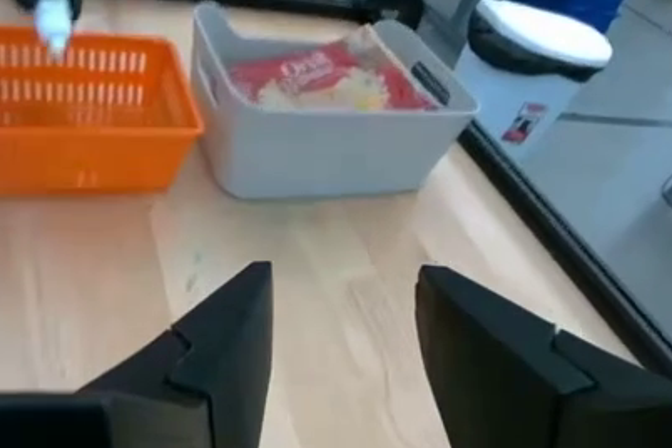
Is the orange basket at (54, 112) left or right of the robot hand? Left
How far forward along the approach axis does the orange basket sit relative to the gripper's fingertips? 27.6cm
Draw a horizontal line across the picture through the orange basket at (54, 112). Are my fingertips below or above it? Below
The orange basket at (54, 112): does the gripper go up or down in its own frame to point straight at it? Down
